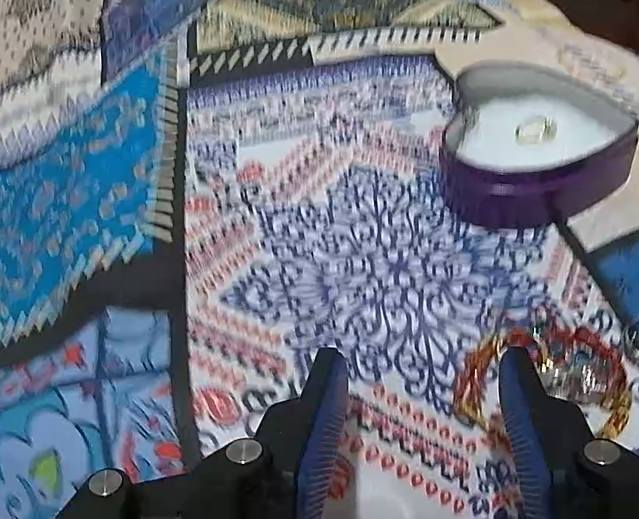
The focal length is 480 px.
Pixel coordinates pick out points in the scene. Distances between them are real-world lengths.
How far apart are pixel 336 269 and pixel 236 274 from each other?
0.042 m

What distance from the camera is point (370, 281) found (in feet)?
0.641

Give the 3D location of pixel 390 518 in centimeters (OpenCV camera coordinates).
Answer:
(1.7, 7.3, 12.0)

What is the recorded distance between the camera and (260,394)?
14.7 cm

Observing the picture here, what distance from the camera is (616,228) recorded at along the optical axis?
0.187m

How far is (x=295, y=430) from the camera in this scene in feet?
0.296

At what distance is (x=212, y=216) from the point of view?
21.6 centimetres

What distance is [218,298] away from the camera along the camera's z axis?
18.6 centimetres

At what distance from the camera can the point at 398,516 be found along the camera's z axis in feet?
0.396

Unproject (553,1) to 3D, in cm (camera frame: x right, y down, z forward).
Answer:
(92.7, -109.1, 161.2)

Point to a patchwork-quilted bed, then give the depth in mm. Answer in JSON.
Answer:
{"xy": [347, 285], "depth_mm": 196}

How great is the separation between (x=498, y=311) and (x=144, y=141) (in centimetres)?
21.2

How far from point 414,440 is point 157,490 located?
8.7cm

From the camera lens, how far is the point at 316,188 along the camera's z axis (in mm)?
236

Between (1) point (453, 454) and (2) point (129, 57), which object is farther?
(2) point (129, 57)

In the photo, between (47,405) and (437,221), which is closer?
(47,405)

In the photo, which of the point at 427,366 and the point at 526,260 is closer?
the point at 427,366

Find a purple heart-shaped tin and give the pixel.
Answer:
[537, 157]

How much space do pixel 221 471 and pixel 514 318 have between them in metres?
0.134

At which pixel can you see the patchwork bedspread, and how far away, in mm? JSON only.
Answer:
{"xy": [59, 176], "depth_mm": 295}
